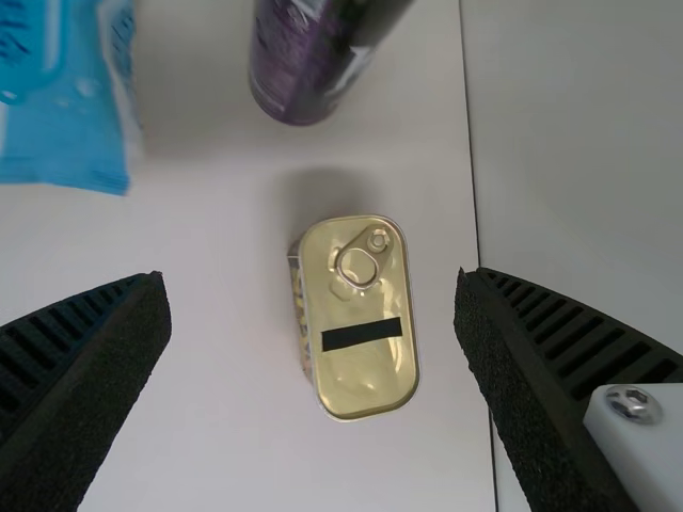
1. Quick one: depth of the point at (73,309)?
9.1 centimetres
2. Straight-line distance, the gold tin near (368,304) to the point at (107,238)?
14.6 centimetres
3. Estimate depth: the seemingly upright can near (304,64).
16.9 centimetres
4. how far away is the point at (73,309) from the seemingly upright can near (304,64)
12.6 centimetres
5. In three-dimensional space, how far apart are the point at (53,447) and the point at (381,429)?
22.6 centimetres
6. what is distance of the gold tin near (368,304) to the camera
19.2 centimetres
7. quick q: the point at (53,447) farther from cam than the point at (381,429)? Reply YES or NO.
NO
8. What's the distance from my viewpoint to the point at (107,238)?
22.4 centimetres
